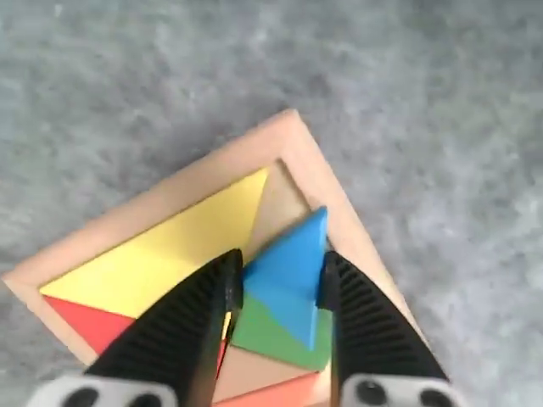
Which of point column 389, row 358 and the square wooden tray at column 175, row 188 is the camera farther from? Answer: The square wooden tray at column 175, row 188.
